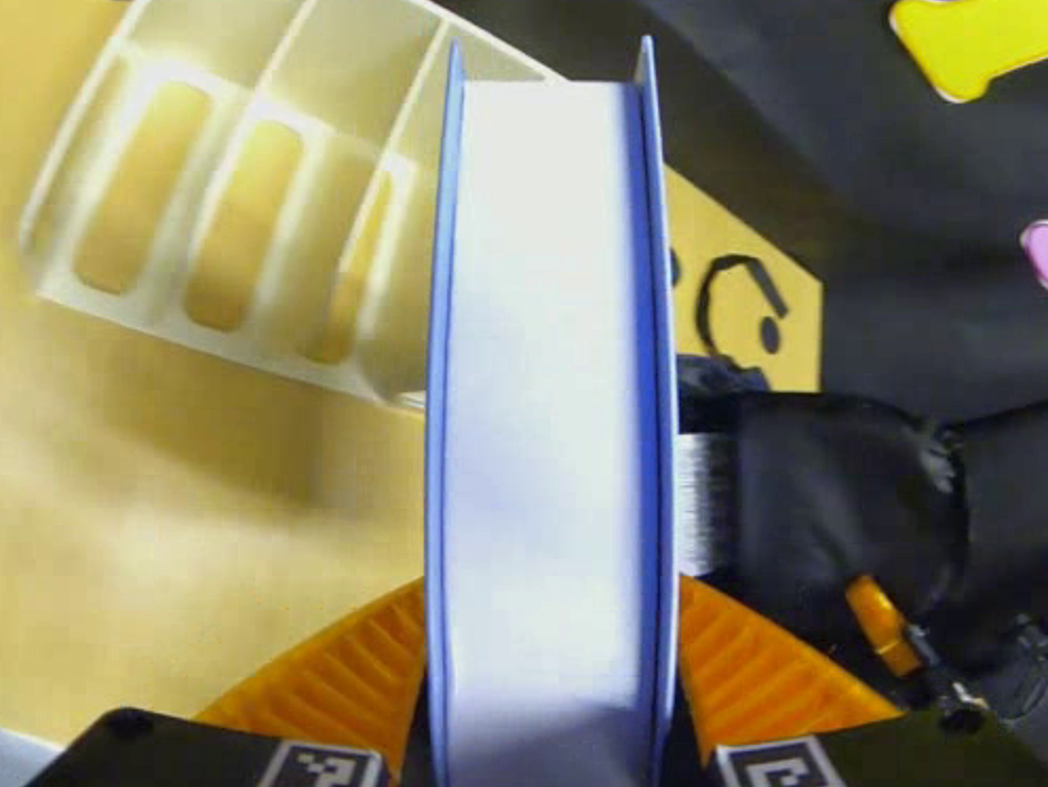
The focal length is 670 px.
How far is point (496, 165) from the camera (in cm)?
13.6
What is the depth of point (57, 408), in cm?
33.5
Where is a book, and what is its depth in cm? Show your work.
Position in the image: (549, 458)
Opposite edges: (427, 482), (673, 482)
Span in pixels = 673 - 427 = 246 px
Actual span: about 4.4 cm
Depth = focal length * actual span / span in pixels = 670 * 4.4 / 246 = 12.0 cm
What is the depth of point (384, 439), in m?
0.490
